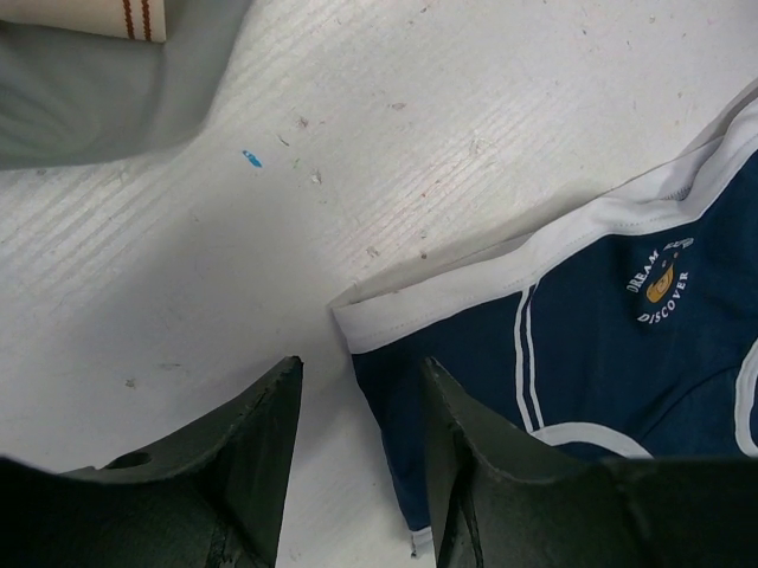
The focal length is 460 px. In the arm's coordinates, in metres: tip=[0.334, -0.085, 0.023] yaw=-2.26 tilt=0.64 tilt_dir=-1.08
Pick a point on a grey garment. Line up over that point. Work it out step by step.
Grey garment: at (85, 99)
Spot straight below the gripper: (354, 352)
Gap right in the image ≈ -0.069 m
Gap up in the image ≈ 0.077 m
Image right, in the arm's axes = (cos(yaw), sin(yaw)) = (cos(-2.26), sin(-2.26)) = (-0.636, -0.772)
Image up, in the arm's axes = (-sin(yaw), cos(yaw)) = (0.772, -0.636)
Move = gap right * image right + gap up * image up = -0.069 * (-0.636, -0.772) + 0.077 * (0.772, -0.636) = (0.103, 0.004) m
New position = tip + move = (0.334, -0.085) + (0.103, 0.004) = (0.437, -0.081) m
Length of the move = sqrt(0.103^2 + 0.004^2) = 0.103 m
Lined up to begin with (within 0.02 m)? 0.103 >= 0.02, so no
